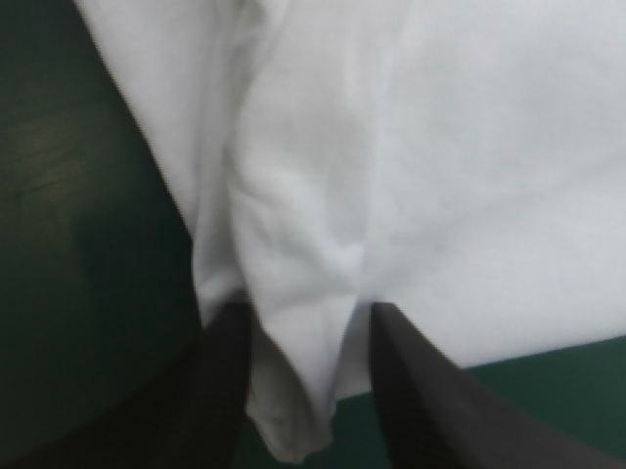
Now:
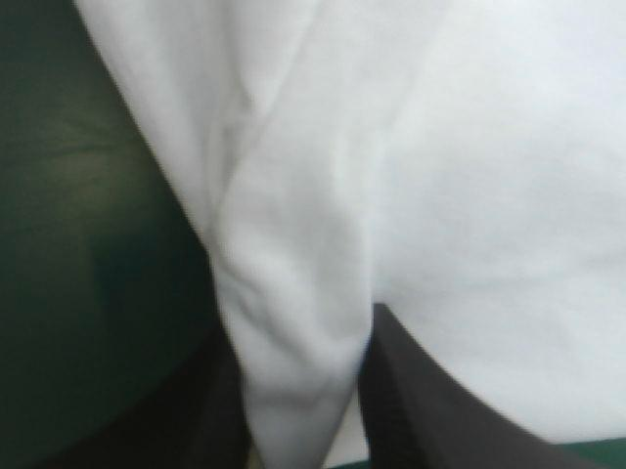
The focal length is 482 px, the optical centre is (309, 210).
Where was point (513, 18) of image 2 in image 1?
out of view
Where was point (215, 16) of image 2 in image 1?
out of view
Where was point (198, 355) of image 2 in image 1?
on the gripper
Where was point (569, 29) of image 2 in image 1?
out of view
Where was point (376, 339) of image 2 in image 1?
on the gripper
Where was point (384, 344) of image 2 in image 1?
on the gripper
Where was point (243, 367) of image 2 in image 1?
on the gripper
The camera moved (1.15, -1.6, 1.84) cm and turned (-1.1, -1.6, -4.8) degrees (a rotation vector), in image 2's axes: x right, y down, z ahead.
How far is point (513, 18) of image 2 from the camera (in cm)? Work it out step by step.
In image 1: out of view, so can't triangulate
Depth ≈ 9.9 cm
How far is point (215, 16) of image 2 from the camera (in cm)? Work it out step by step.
In image 1: out of view, so can't triangulate
Depth ≈ 9.3 cm
